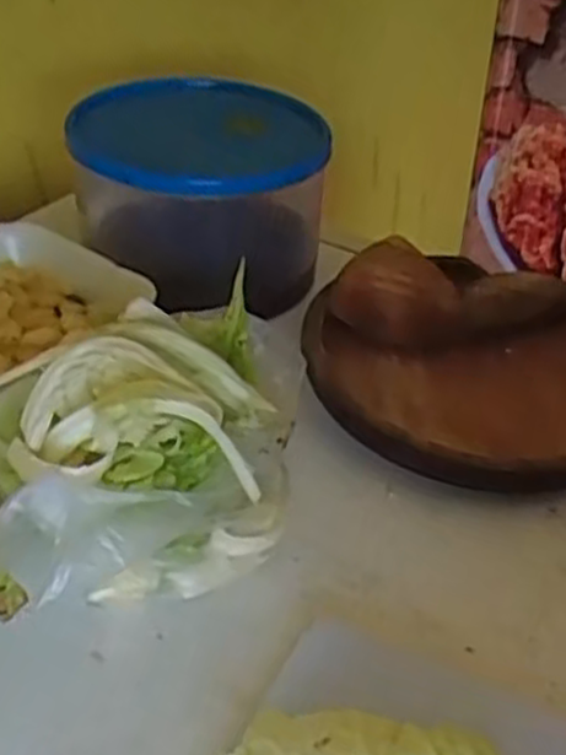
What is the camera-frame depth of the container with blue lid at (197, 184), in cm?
55.5
